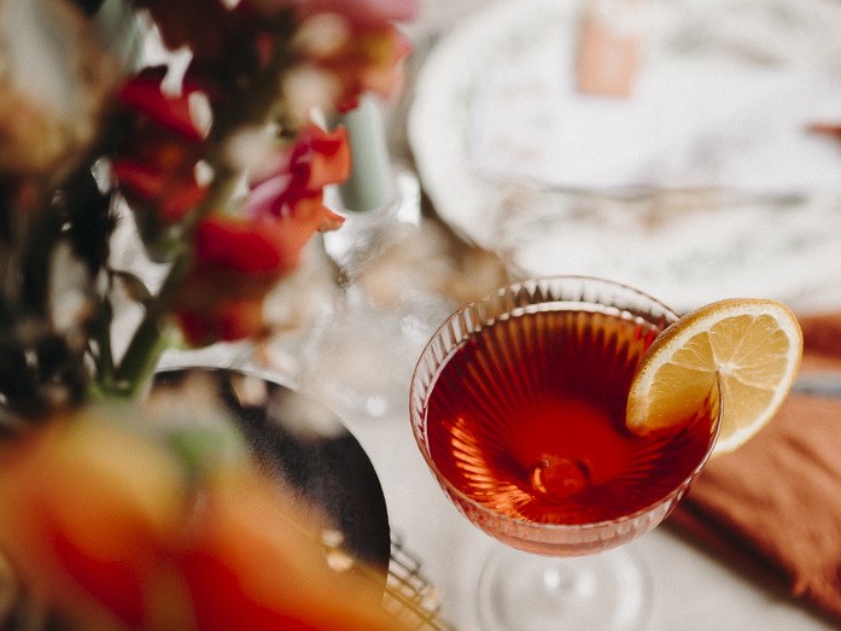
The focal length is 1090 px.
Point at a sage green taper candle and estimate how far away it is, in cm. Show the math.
Pixel: (366, 158)
Edges: (366, 94), (366, 211)
Span in the image = 211 - 94 = 117 px
True span ≈ 4.7 cm
Distance = focal length * true span / span in the image = 1090 * 4.7 / 117 = 43.8 cm
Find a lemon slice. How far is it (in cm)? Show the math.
Pixel: (723, 352)
Edges: (625, 415), (799, 329)
Span in the image = sqrt((799 - 625)^2 + (415 - 329)^2) = 194 px
True span ≈ 6.1 cm
Distance = focal length * true span / span in the image = 1090 * 6.1 / 194 = 34.3 cm
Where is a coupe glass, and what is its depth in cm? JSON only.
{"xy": [555, 462], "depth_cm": 39.9}
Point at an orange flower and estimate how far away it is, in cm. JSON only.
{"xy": [293, 614], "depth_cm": 20.7}
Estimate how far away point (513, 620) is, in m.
0.379
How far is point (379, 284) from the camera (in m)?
0.452
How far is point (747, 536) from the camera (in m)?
0.377
